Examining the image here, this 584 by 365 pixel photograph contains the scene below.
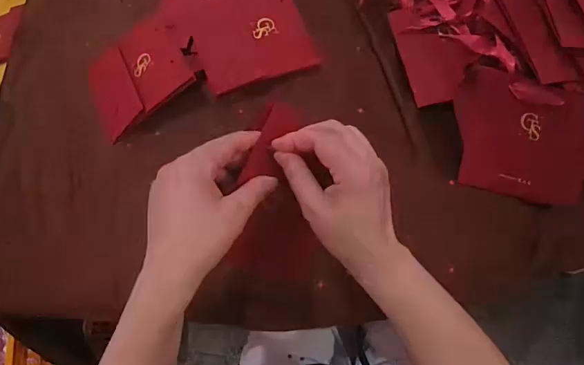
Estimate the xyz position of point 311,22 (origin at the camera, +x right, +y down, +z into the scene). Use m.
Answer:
(0.029, -0.221, 0.558)

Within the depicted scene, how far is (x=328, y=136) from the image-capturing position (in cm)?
33.5

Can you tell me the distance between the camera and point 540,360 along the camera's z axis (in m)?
0.810

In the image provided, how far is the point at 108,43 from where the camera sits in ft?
1.814

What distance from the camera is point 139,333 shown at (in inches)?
11.36

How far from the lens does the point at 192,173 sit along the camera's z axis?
29.3 cm

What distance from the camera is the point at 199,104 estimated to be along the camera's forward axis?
1.692ft

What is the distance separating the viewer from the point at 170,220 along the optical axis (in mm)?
290

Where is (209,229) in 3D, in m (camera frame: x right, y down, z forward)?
(-0.058, 0.033, 0.295)

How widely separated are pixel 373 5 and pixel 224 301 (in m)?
0.448

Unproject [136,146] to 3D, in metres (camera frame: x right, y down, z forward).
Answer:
(-0.194, -0.049, 0.512)

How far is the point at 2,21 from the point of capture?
67.3 centimetres

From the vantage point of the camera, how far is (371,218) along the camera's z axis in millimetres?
318
